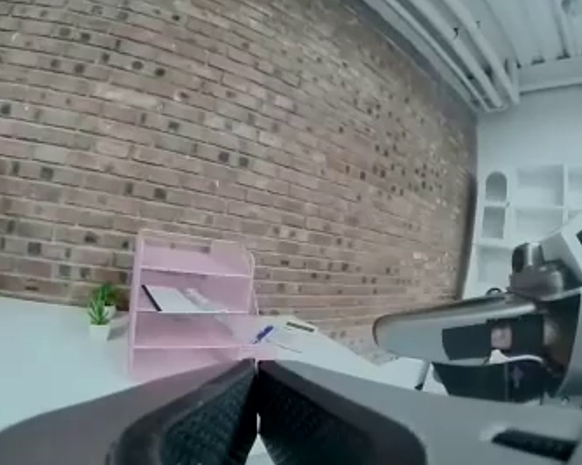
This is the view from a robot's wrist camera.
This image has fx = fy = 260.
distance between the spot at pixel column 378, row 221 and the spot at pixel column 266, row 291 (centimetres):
74.6
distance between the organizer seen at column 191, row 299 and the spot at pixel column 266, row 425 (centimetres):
48.9
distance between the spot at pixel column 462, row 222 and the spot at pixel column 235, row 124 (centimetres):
209.6
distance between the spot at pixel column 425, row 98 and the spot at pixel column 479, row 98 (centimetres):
81.5
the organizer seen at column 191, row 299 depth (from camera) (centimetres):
53.1
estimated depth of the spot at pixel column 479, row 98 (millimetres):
1984
